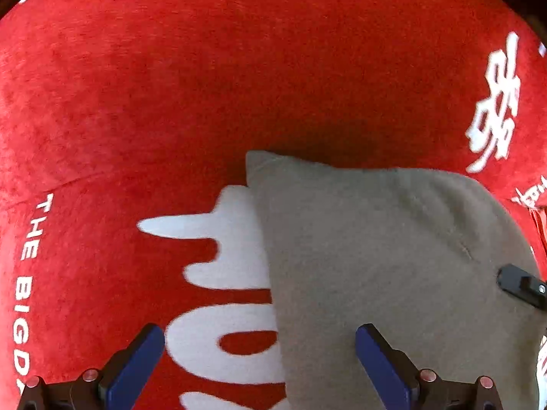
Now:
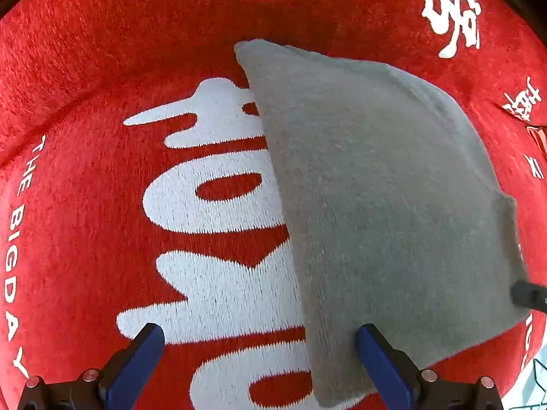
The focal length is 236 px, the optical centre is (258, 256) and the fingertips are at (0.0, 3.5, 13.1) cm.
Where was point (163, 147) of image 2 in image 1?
[185, 278]
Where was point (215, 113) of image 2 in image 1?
[240, 238]
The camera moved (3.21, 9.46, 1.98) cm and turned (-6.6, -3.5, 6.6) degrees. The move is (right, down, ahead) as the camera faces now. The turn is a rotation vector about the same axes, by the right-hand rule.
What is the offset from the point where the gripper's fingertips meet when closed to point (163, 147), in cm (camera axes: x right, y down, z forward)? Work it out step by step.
Match in image 1: (185, 278)
Lens distortion: too large to triangulate
Depth by eye ~ 17.3 cm
Right of the camera ~ -8.0 cm
Down from the camera ~ -9.3 cm
From the fingertips = (right, down, depth) - fingertips = (-8.0, -9.3, 17.3) - (0.0, 3.5, 13.1) = (-8.0, -12.8, 4.2) cm
Between the fingers? no
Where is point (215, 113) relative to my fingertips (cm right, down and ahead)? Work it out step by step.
Match in image 1: (240, 238)
Lens distortion: too large to triangulate
Depth by eye ~ 17.9 cm
Right of the camera ~ -3.8 cm
Down from the camera ~ -12.7 cm
From the fingertips = (right, down, depth) - fingertips = (-3.8, -12.7, 17.9) - (0.0, 3.5, 13.1) = (-3.8, -16.2, 4.8) cm
Between the fingers? no
